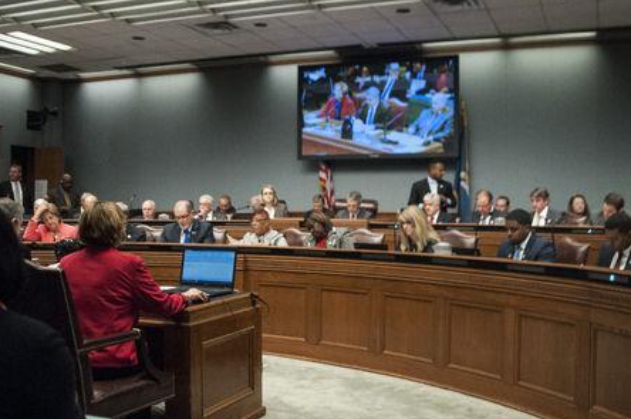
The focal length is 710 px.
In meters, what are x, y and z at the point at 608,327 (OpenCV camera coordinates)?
(1.53, 0.61, 3.69)

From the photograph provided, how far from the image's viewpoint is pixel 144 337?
11.5ft

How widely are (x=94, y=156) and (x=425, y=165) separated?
6716 millimetres

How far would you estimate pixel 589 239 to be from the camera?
7183mm

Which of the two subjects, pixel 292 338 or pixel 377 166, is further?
pixel 377 166

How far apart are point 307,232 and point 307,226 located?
2.29 feet

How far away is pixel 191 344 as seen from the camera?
352cm

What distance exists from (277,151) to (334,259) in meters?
7.26

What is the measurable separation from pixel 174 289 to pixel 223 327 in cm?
45

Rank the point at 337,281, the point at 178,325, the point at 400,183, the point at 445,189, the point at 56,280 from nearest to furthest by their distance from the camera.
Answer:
the point at 56,280 → the point at 178,325 → the point at 337,281 → the point at 445,189 → the point at 400,183

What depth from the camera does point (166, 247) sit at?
6.00 m

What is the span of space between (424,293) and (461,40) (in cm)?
681

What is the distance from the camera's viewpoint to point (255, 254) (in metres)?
5.80

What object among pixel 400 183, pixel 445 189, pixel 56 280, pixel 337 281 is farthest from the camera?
pixel 400 183

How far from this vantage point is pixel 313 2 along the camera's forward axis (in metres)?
8.87

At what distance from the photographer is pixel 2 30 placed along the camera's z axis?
10267 mm

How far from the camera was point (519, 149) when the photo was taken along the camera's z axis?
10982 mm

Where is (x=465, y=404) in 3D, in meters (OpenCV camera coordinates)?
(0.94, 1.23, 4.46)

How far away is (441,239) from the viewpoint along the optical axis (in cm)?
652

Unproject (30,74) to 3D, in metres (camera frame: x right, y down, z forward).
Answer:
(-5.44, -2.58, 13.59)

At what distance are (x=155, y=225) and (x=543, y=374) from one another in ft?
18.7

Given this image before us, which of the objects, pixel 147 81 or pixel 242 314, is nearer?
pixel 242 314

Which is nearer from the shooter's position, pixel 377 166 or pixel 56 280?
pixel 56 280
